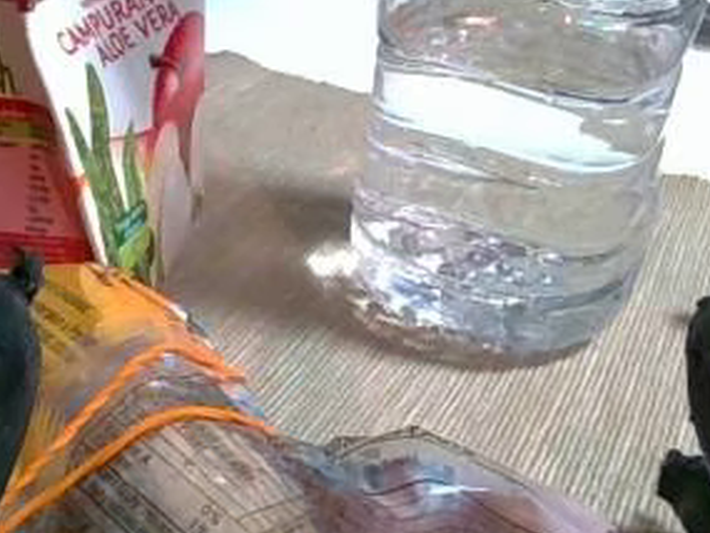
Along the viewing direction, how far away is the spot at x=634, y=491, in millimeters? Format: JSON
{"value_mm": 184}
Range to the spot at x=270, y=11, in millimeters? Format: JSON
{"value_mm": 377}
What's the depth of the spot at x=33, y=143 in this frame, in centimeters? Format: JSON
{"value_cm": 17.7}
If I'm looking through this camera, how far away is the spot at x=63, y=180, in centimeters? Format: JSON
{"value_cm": 17.8}
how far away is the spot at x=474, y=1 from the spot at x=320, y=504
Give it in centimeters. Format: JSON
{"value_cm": 9.5}
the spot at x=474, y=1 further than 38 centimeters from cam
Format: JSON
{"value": false}
